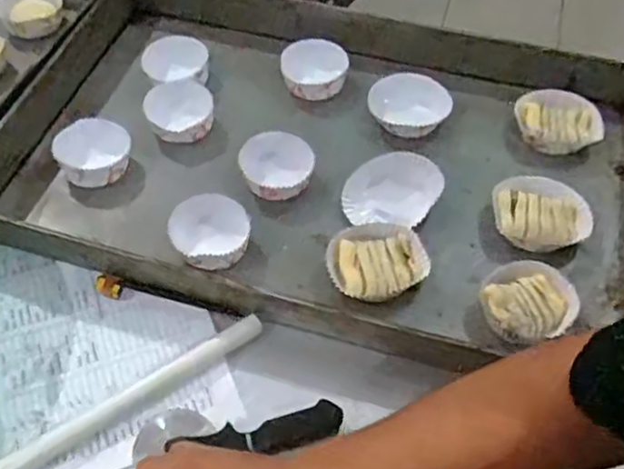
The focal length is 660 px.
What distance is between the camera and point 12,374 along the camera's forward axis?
22.32 inches

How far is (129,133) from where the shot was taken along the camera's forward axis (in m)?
0.717

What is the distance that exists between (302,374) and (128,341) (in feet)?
0.523

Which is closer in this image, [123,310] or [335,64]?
[123,310]

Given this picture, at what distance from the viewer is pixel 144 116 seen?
729mm

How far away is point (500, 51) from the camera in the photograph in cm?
76.7

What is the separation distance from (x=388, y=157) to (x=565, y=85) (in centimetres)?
24.2

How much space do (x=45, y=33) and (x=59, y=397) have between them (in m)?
0.463

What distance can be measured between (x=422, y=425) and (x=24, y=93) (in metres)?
0.551

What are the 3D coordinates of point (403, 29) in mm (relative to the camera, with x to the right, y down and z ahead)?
(107, -239, 765)

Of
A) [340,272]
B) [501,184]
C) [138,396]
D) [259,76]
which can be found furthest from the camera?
[259,76]

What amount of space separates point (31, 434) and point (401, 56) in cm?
56.7

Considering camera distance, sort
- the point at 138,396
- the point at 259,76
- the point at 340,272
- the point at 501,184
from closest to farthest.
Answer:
1. the point at 138,396
2. the point at 340,272
3. the point at 501,184
4. the point at 259,76

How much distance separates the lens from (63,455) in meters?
0.531

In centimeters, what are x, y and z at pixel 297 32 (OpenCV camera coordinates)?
(-1.8, -25.0, 80.9)

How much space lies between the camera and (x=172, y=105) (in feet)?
2.460

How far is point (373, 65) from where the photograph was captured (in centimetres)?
79.4

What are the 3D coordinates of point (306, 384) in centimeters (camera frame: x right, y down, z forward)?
(-0.5, 13.0, 57.3)

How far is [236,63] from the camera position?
0.791 m

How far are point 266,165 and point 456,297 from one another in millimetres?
238

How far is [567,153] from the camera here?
73.5 centimetres

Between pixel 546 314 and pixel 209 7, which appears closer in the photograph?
pixel 546 314

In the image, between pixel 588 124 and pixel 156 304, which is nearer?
pixel 156 304
